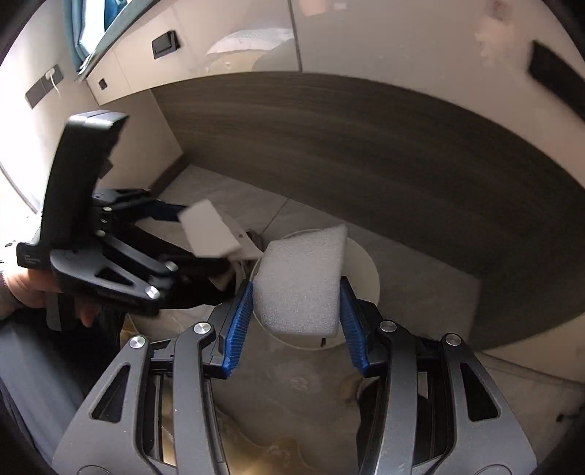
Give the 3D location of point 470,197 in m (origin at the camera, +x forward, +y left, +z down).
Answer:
(0.397, -0.404, -0.079)

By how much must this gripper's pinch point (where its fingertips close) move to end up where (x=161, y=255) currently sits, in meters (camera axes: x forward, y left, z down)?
(0.002, 0.089, -0.021)

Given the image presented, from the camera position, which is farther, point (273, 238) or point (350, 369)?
point (273, 238)

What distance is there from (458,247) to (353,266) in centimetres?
36.8

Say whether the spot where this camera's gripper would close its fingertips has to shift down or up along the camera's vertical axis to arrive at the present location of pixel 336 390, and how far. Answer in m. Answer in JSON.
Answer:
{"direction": "down", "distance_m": 0.389}

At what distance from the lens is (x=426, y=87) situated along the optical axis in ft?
0.41

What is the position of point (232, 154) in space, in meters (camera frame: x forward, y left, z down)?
(0.826, 0.240, -0.300)

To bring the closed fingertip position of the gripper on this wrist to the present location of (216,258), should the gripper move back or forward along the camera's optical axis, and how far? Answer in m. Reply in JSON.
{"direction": "forward", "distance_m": 0.029}

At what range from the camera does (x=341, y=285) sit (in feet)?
0.37

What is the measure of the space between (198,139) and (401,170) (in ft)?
2.68

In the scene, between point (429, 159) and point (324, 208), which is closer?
point (429, 159)

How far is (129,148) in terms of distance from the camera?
2.583 feet

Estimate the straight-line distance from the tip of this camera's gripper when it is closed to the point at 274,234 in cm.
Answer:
66.5

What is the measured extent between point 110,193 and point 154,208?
5.3 centimetres

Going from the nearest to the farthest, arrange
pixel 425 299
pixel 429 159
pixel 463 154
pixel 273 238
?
pixel 463 154, pixel 429 159, pixel 425 299, pixel 273 238

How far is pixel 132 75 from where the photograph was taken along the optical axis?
29.3 centimetres

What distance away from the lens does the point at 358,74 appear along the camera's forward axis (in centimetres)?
15.1

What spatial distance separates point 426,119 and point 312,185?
17.04 inches

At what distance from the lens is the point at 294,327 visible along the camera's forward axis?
0.11m

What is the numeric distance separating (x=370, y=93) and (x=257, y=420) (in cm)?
83.5

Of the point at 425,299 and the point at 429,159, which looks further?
the point at 425,299

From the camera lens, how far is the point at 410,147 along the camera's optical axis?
1.344ft

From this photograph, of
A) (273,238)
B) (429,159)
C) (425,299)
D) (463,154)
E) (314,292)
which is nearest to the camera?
(314,292)

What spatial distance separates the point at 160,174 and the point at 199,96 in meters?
0.56

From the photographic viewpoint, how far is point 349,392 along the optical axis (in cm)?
42.7

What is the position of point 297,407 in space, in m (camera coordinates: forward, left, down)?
(0.472, -0.009, 0.475)

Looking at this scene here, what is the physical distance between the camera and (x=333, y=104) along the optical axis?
0.43 meters
